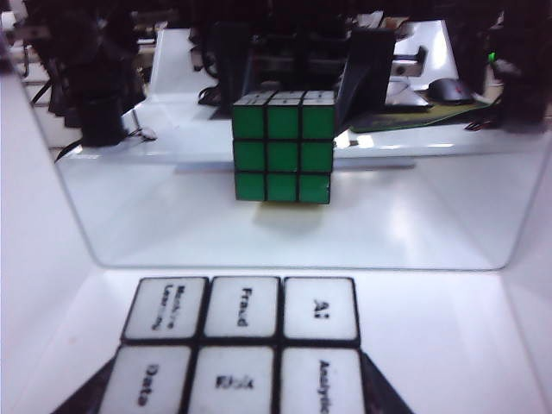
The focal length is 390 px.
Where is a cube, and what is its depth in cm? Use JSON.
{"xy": [280, 185], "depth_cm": 20.8}
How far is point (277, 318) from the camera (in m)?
0.094
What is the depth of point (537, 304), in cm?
16.7
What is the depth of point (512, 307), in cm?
16.7
